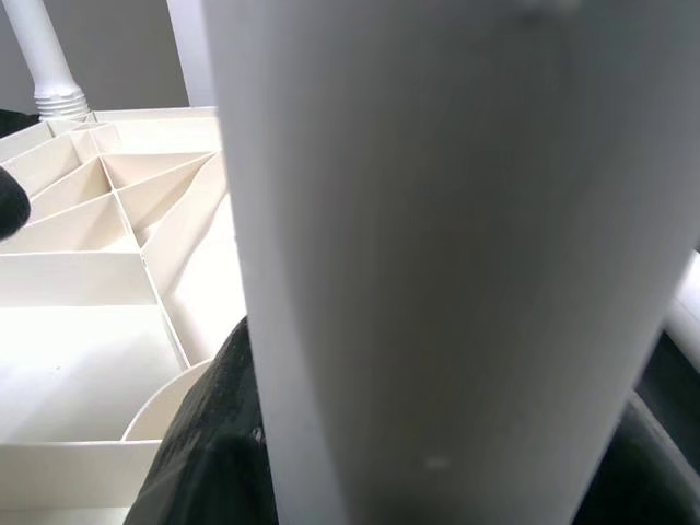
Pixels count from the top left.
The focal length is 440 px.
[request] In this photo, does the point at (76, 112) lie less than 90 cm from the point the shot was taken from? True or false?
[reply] true
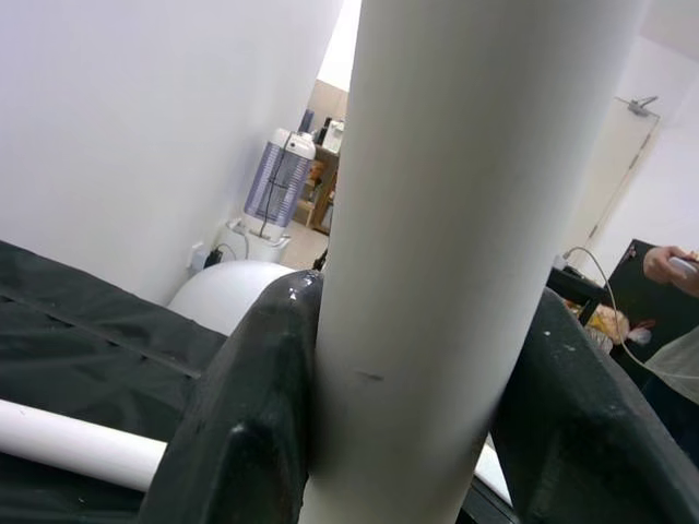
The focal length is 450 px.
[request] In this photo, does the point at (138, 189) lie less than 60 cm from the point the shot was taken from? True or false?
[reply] false
